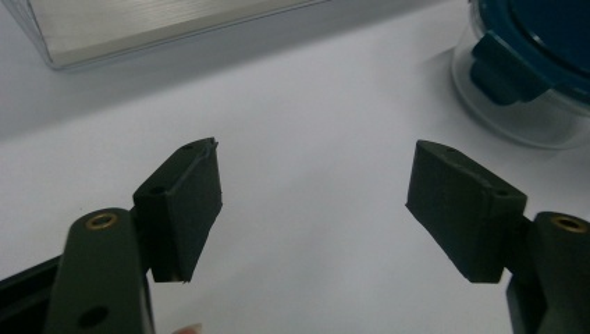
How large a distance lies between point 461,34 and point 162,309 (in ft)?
1.118

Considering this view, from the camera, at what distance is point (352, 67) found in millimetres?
252

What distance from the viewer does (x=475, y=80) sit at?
0.801ft

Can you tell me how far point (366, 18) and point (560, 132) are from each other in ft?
0.633

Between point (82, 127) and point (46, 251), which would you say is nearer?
point (46, 251)

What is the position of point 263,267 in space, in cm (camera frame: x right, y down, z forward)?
(-1.7, 5.4, 16.3)

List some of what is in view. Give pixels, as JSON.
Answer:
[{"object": "clear wall", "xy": [519, 116]}]

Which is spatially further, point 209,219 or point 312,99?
point 312,99

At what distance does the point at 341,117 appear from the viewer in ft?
0.735

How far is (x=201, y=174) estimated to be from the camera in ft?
0.299

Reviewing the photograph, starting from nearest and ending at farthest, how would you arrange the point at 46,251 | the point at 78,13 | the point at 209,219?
the point at 209,219
the point at 46,251
the point at 78,13

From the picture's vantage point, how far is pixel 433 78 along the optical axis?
0.855 feet

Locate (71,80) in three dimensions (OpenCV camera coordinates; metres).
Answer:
(-0.153, -0.060, 0.206)

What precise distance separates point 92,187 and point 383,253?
17.2 cm

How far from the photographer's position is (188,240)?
82mm

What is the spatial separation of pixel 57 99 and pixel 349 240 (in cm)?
20.8

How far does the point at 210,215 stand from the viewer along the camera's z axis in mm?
99

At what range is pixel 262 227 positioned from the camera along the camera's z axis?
17.5 centimetres
